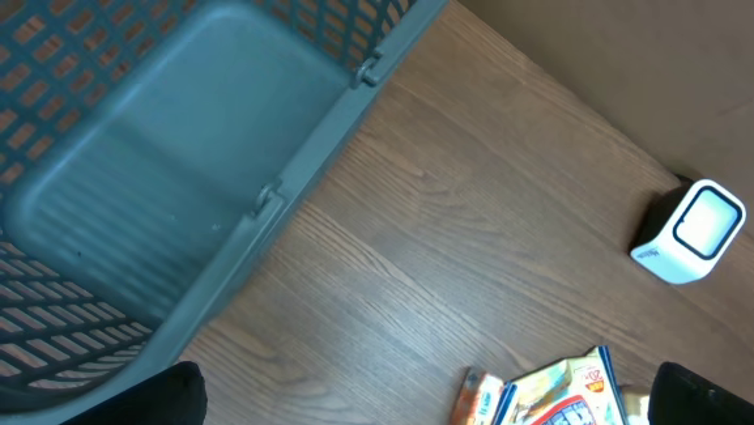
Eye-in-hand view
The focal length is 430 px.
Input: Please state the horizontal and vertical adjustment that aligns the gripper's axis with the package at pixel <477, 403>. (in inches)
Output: right: 2.5 / down: 11.8
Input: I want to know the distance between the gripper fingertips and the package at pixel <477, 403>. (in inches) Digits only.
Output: 16.0
